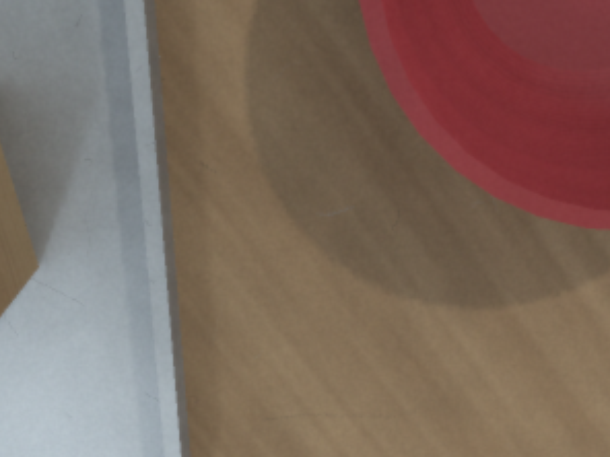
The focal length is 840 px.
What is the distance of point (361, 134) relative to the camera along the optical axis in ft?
0.508

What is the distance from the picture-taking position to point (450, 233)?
0.529 ft

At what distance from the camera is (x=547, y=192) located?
0.425 feet

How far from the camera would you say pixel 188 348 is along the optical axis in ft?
0.543

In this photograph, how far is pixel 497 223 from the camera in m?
0.161

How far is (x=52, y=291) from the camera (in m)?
0.158

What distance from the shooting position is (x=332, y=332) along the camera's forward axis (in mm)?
166
